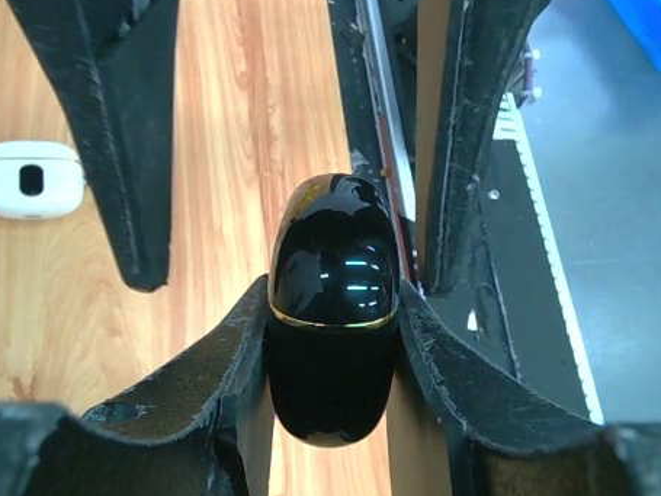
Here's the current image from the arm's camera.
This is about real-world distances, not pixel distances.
spatial distance pixel (x=29, y=450) to pixel (x=464, y=373)	7.0 cm
pixel (x=554, y=63) z distance from camera	57.6 cm
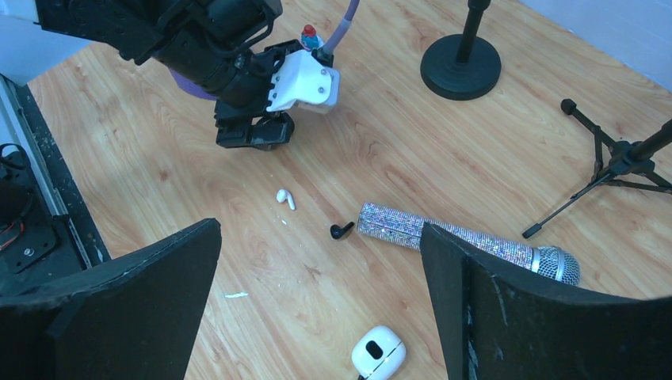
spatial distance pixel (x=330, y=351) to pixel (x=219, y=88)	30.4 cm
pixel (x=288, y=341) z distance from camera	38.4 cm
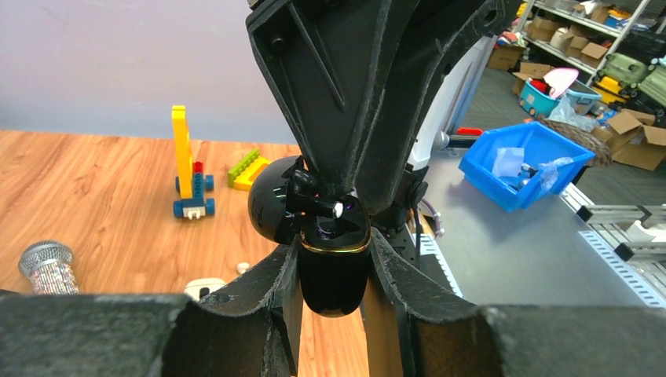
spatial distance pixel (x=213, y=121) to pixel (x=594, y=170)	305.6 cm
pixel (x=594, y=170) z distance from camera	271.5 cm
